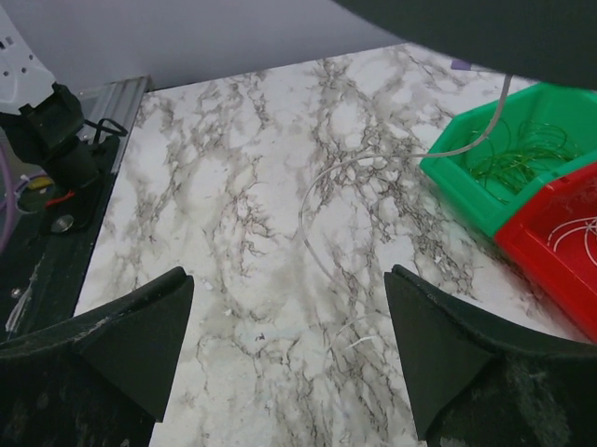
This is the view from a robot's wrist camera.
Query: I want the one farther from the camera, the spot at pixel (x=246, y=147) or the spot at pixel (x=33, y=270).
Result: The spot at pixel (x=246, y=147)
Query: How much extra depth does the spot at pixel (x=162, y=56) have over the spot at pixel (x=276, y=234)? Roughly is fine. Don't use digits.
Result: Twenty-seven centimetres
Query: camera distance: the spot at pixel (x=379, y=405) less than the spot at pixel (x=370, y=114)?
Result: Yes
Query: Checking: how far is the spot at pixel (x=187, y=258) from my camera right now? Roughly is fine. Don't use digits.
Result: Forty-three centimetres
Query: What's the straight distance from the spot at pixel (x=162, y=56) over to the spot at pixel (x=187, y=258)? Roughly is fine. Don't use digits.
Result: Forty-eight centimetres
